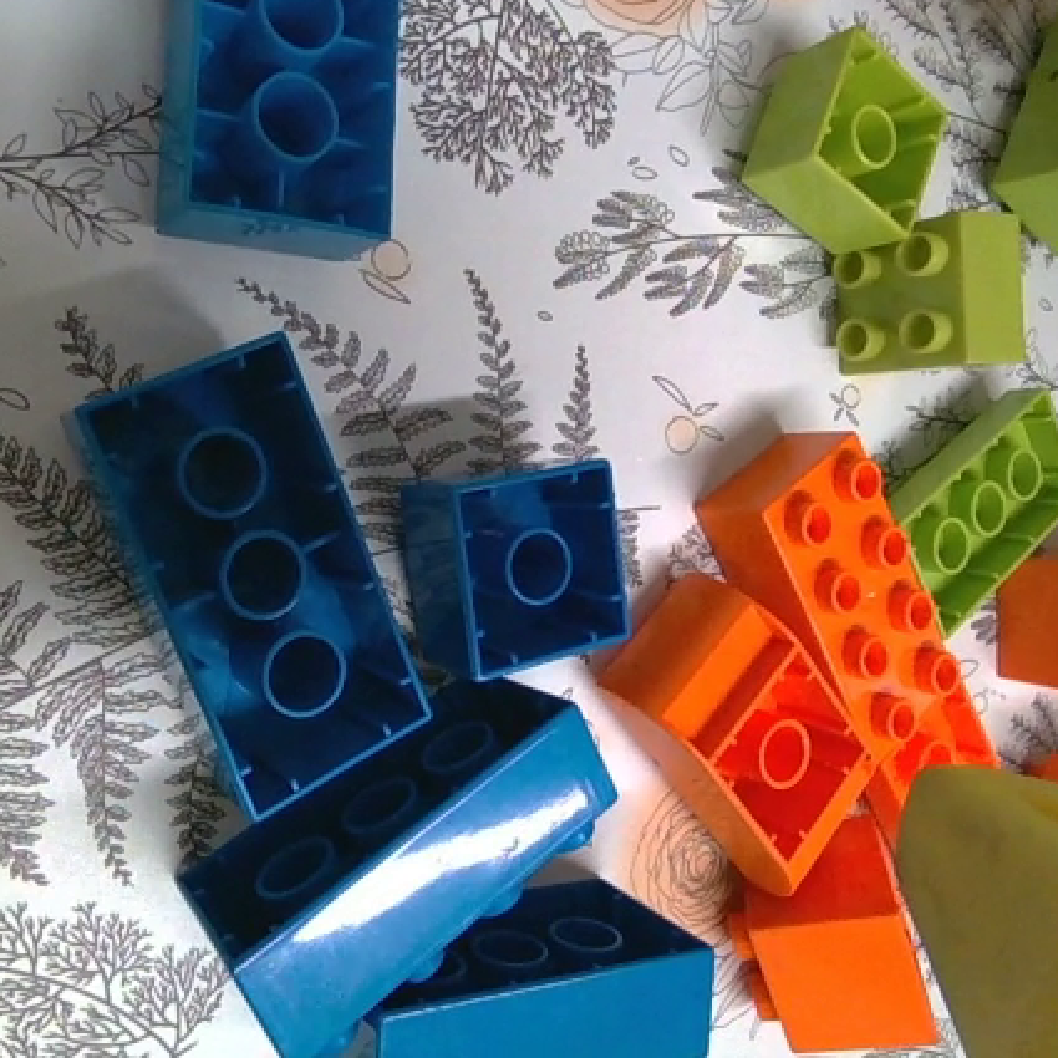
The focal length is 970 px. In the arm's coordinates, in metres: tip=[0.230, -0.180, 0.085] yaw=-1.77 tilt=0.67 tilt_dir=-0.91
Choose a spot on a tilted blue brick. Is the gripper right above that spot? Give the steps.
Tilted blue brick: at (394, 850)
Spot straight below the gripper: (238, 707)
Gap right in the image ~ 0.017 m
Gap up in the image ~ -0.019 m
Image right, in the arm's axes = (cos(yaw), sin(yaw)) = (cos(-1.77), sin(-1.77)) = (-0.198, -0.980)
Image up, in the arm's axes = (-sin(yaw), cos(yaw)) = (0.980, -0.198)
Move = gap right * image right + gap up * image up = 0.017 * (-0.198, -0.980) + (-0.019) * (0.980, -0.198) = (-0.022, -0.013) m
New position = tip + move = (0.230, -0.180) + (-0.022, -0.013) = (0.208, -0.193) m
Distance to move = sqrt((-0.022)**2 + (-0.013)**2) = 0.026 m
Lined up (within 0.02 m)? 0.026 >= 0.02, so no
